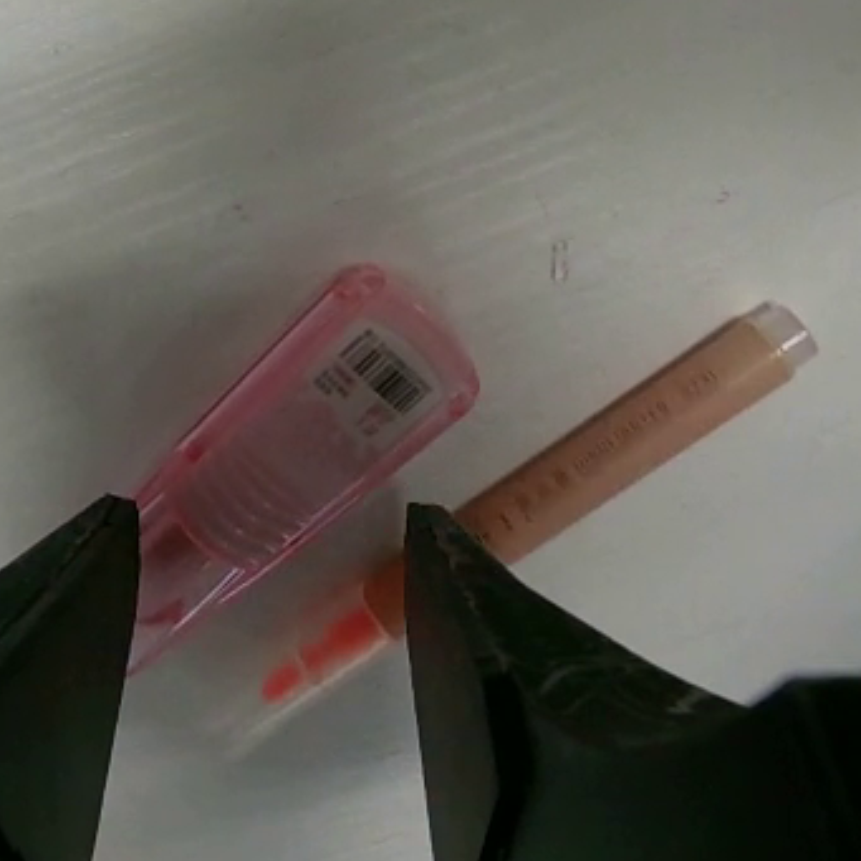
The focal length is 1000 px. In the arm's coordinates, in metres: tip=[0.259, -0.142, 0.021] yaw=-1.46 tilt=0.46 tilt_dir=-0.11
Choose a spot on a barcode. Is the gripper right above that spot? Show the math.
Barcode: pixel (387, 374)
Spot straight below the gripper: (268, 518)
Error right in the image ≈ 0.018 m
Error up in the image ≈ 0.023 m
Image right, in the arm's axes = (cos(yaw), sin(yaw)) = (cos(-1.46), sin(-1.46)) = (0.111, -0.994)
Image up, in the arm's axes = (-sin(yaw), cos(yaw)) = (0.994, 0.111)
Move = error right × image right + error up × image up = 0.018 × (0.111, -0.994) + 0.023 × (0.994, 0.111) = (0.025, -0.015) m
Target = tip + move = (0.259, -0.142) + (0.025, -0.015) = (0.284, -0.157) m
Length of the move = √(0.025² + (-0.015)²) = 0.029 m
Lined up (within 0.02 m)? 0.029 ≥ 0.02, so no
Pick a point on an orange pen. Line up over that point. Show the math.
Orange pen: pixel (627, 435)
Spot straight below the gripper: (268, 518)
Error right in the image ≈ 0.060 m
Error up in the image ≈ 0.006 m
Image right, in the arm's axes = (cos(yaw), sin(yaw)) = (cos(-1.46), sin(-1.46)) = (0.111, -0.994)
Image up, in the arm's axes = (-sin(yaw), cos(yaw)) = (0.994, 0.111)
Move = error right × image right + error up × image up = 0.060 × (0.111, -0.994) + 0.006 × (0.994, 0.111) = (0.013, -0.059) m
Target = tip + move = (0.259, -0.142) + (0.013, -0.059) = (0.272, -0.201) m
Length of the move = √(0.013² + (-0.059)²) = 0.060 m
Lined up already (within 0.02 m)? 0.060 ≥ 0.02, so no
